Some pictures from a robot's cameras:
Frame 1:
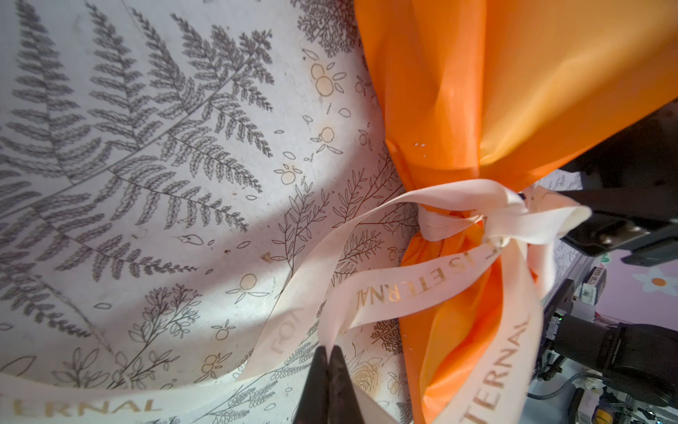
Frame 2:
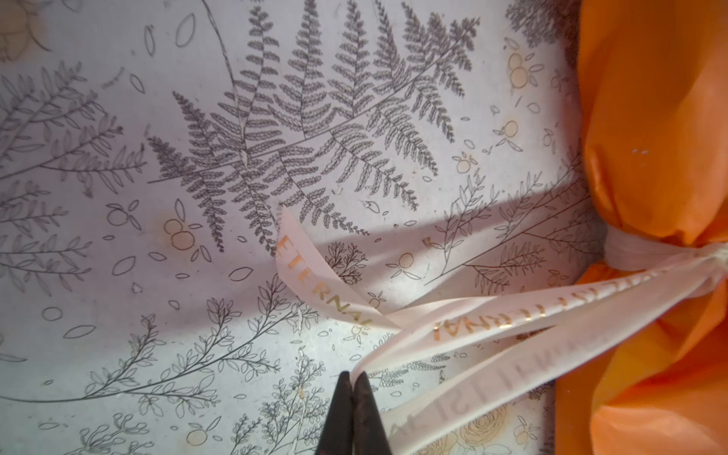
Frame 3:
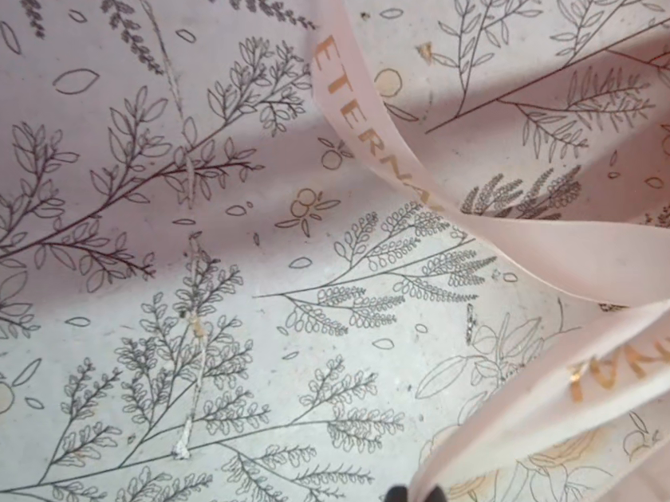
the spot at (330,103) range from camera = 16 cm.
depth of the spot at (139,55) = 15 cm.
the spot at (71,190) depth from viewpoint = 15 cm.
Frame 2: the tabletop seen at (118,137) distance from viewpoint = 10 cm.
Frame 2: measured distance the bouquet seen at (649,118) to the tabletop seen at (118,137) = 22 cm.
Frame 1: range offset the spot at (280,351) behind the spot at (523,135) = 2 cm.
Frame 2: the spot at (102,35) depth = 9 cm.
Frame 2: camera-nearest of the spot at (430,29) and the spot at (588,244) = The spot at (430,29).
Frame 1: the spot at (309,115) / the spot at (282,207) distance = 5 cm.
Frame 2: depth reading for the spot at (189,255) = 11 cm.
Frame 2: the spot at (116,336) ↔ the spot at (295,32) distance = 14 cm.
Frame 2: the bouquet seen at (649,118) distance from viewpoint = 11 cm.
